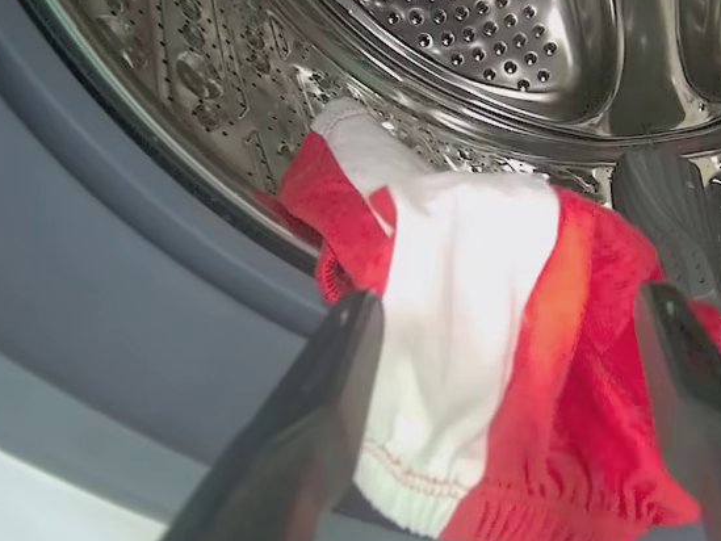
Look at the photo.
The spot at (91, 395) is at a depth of 14 centimeters.
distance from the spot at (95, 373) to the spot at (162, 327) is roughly 2 centimeters
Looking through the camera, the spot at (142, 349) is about 16 centimeters away.
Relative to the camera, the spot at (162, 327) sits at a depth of 17 centimeters.
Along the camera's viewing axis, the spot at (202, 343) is 17 centimeters out.
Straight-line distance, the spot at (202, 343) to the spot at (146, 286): 2 centimeters.
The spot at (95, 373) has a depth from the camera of 15 centimeters.
